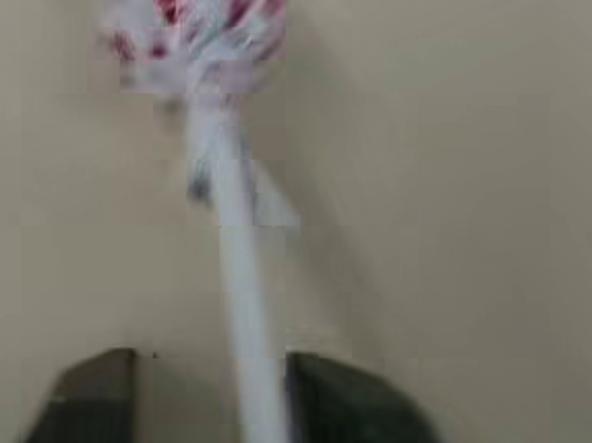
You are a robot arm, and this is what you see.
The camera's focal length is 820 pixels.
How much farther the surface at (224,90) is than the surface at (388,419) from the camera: 3 centimeters.
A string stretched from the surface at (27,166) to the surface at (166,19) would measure 3 centimeters.
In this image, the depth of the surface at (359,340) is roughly 12 centimeters.
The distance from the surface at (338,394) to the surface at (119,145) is 6 centimeters.
